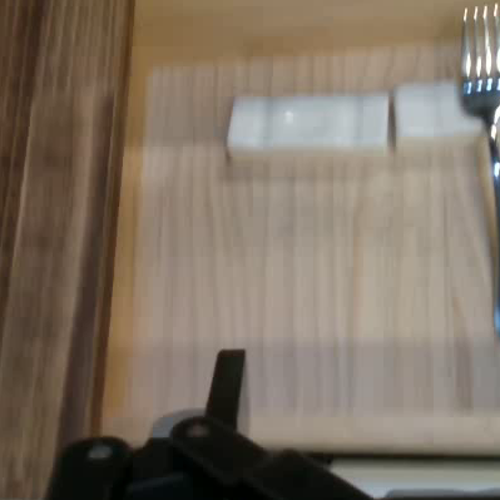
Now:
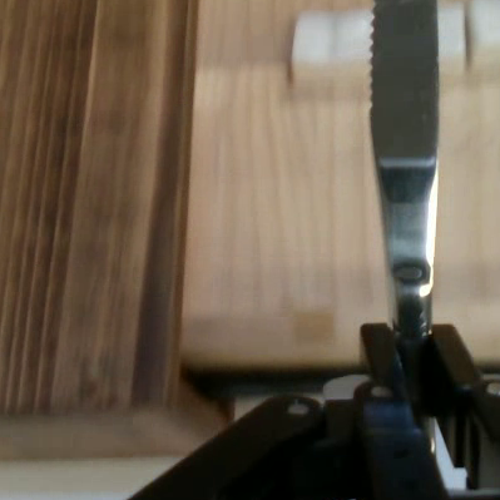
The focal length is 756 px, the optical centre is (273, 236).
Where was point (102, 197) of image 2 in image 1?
[29, 313]
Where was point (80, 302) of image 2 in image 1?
[7, 414]
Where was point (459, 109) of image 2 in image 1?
[383, 193]
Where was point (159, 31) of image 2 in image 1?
[85, 150]
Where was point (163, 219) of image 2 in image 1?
[82, 336]
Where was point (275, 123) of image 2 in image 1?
[214, 202]
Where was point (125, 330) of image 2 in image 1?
[45, 441]
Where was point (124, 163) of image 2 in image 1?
[50, 280]
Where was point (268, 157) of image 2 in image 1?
[207, 236]
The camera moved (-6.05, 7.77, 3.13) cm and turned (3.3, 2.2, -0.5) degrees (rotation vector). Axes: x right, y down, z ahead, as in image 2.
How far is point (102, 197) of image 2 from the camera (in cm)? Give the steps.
In image 1: (29, 313)
Lens distortion: small
Without the rotation = (29, 313) rotated by (-3.3, -2.2, 0.5) degrees = (-6, 356)
Shift in y = 356 - 197 = 159 px
Pixels from centre = 356 - 236 = 120 px
Depth = (focal length * move down - pixels from centre * move ahead) / shift = (756 * 7.77 - 120 * 3.13) / 159 = (5874.12 - 375.6) / 159 = 5498.52 / 159 = 34.6 cm
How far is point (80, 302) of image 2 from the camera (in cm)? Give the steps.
In image 1: (7, 414)
Lens distortion: small
Without the rotation = (7, 414) rotated by (-3.3, -2.2, 0.5) degrees = (-32, 461)
Shift in y = 461 - 302 = 159 px
Pixels from centre = 461 - 236 = 225 px
Depth = (focal length * move down - pixels from centre * move ahead) / shift = (756 * 7.77 - 225 * 3.13) / 159 = (5874.12 - 704.25) / 159 = 5169.87 / 159 = 32.5 cm
